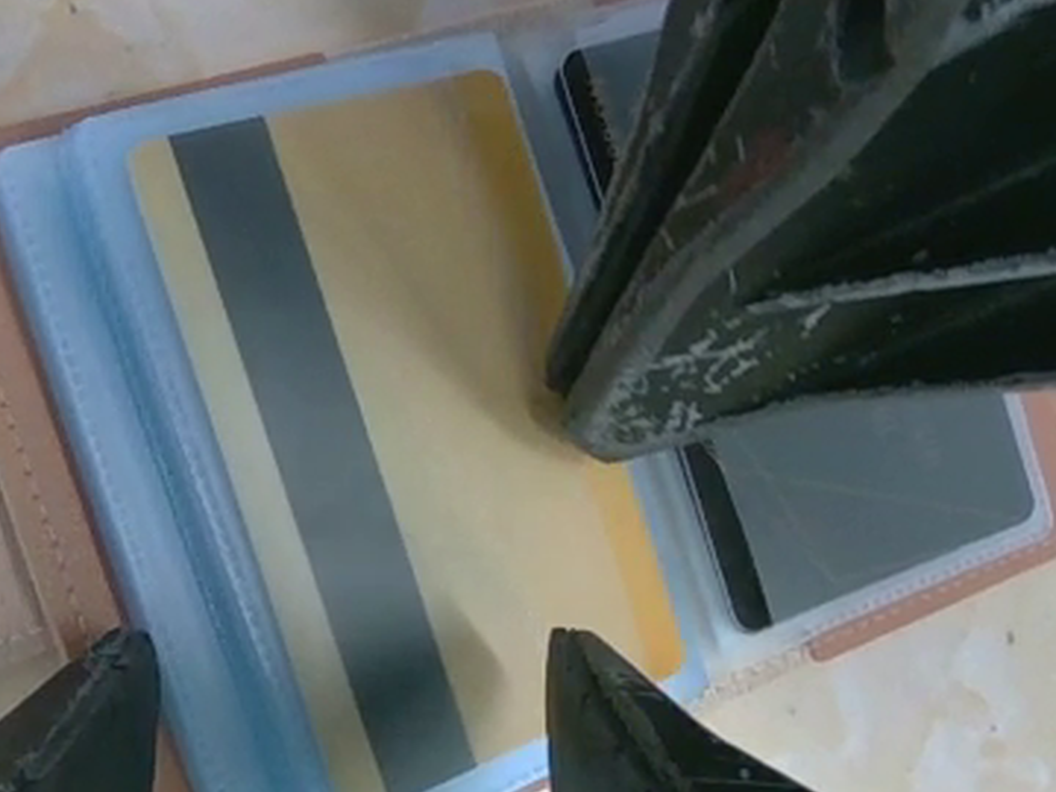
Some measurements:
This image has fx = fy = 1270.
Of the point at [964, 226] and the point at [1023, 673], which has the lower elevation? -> the point at [1023, 673]
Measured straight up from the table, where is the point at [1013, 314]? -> 5.7 cm
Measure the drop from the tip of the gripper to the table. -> 2.0 cm
